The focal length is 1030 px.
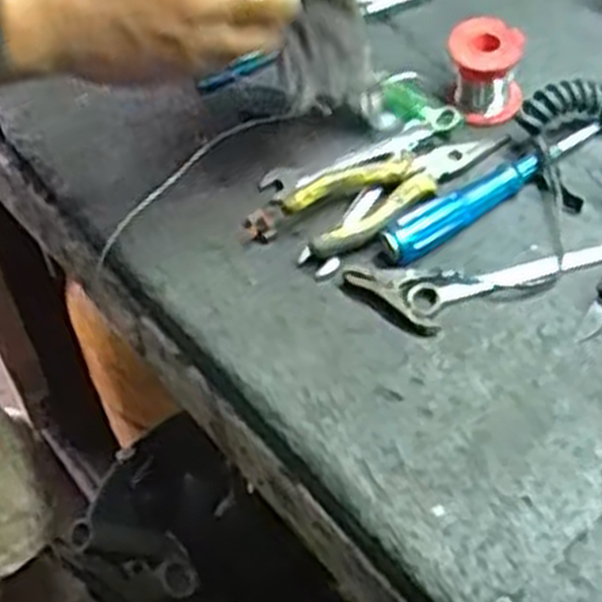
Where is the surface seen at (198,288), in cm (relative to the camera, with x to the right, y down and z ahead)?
(-6.5, -0.8, 66.7)

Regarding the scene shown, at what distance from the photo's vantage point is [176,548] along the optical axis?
103.0 cm

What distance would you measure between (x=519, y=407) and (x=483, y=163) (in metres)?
0.197

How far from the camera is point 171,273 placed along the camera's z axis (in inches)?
26.73

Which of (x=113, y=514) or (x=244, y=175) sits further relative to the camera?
(x=113, y=514)

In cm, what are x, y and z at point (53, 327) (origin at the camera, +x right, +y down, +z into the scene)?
(-34.3, 3.7, 146.1)

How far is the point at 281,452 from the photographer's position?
613mm

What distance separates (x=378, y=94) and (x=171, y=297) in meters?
0.205

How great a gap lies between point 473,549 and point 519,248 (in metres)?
0.213

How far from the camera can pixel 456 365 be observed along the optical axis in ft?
2.001

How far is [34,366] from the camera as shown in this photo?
4.903 feet

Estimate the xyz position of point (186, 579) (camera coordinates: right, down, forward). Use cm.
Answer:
(-11.1, 27.2, 101.7)

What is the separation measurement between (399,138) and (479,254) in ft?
0.376

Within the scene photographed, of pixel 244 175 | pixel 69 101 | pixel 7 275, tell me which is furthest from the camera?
pixel 7 275

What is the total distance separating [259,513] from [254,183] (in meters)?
0.414

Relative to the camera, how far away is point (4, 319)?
146.5cm

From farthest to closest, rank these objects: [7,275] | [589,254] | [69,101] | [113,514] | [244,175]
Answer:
1. [7,275]
2. [113,514]
3. [69,101]
4. [244,175]
5. [589,254]

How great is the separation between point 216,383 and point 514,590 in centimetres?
22.5

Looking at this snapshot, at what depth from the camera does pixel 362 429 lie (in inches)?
23.12

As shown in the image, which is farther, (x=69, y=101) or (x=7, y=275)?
(x=7, y=275)

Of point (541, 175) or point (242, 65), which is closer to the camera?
point (541, 175)

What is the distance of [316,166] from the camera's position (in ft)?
2.369

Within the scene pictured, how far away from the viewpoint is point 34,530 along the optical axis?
86.5 cm
